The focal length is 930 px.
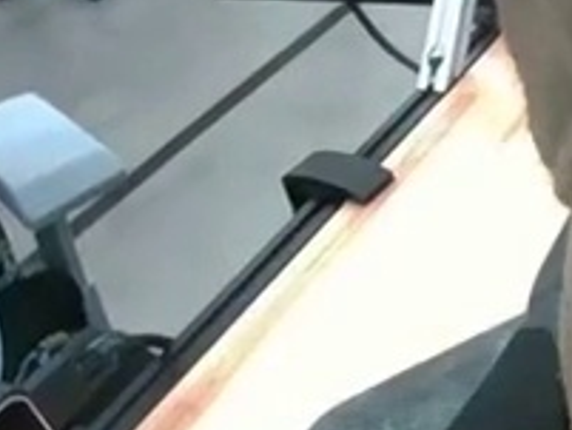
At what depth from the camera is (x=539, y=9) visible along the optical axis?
71mm

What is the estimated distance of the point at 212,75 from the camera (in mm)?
2691

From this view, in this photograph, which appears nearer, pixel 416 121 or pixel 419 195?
pixel 419 195

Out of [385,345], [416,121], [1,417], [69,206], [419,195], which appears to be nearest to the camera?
[1,417]

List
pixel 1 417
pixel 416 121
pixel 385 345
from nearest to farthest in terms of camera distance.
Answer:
pixel 1 417, pixel 385 345, pixel 416 121

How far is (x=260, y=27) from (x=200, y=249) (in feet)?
3.541

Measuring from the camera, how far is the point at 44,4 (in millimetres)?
3609

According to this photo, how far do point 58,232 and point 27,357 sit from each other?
0.150 meters

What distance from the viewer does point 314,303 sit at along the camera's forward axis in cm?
42.1

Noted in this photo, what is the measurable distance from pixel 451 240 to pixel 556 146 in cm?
35.9

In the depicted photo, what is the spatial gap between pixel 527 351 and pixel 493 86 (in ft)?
1.481

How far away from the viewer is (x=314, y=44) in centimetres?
267.0

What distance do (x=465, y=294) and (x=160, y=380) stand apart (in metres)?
0.133

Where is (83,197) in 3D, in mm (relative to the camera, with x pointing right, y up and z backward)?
(-167, 15, -847)

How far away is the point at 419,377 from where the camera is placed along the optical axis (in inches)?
12.51

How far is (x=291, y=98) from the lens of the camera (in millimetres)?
2446

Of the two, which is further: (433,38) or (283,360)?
(433,38)

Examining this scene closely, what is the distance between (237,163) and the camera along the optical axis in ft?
7.375

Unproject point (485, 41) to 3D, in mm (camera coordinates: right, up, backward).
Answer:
(126, 110, -574)

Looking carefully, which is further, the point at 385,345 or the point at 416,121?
the point at 416,121

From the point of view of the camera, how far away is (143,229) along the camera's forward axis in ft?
7.024

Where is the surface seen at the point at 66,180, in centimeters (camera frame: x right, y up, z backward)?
(-18.1, 3.0, -85.2)

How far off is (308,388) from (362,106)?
1950 mm
